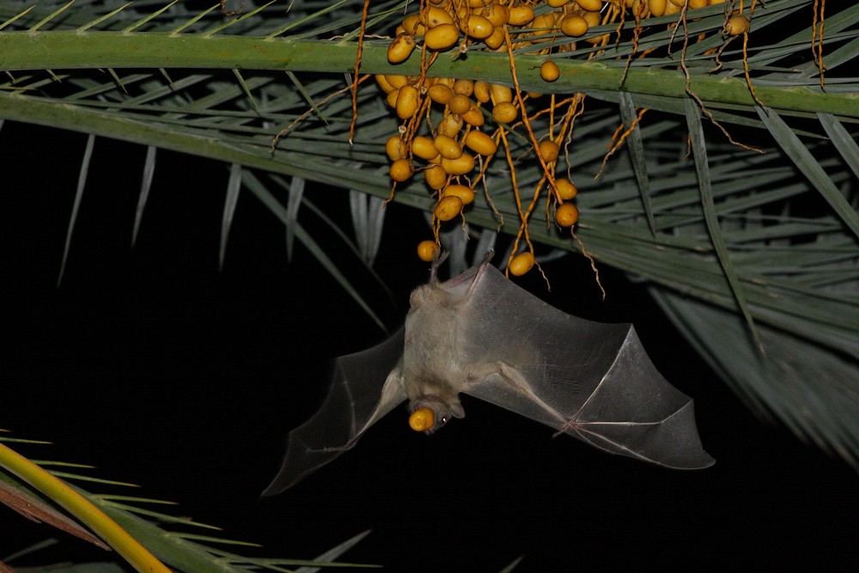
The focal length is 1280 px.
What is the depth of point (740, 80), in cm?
92.9
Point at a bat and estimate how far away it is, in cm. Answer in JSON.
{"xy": [503, 374], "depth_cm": 119.6}
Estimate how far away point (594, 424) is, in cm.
119.1
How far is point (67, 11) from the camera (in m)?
1.12
